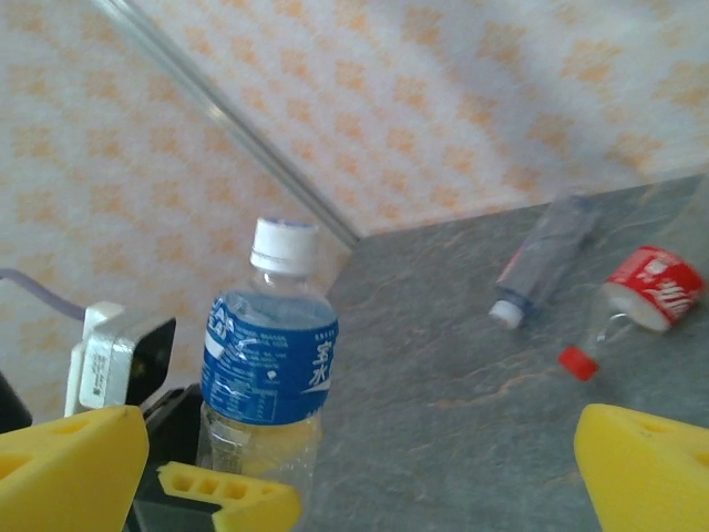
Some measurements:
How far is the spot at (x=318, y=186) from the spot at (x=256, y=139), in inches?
about 6 in
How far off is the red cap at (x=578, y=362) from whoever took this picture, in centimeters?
about 37 cm
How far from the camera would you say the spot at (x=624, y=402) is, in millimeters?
about 367 mm
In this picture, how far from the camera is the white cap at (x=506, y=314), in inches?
about 18 in
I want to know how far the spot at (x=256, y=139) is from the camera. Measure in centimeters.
about 83 cm
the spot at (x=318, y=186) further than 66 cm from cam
yep
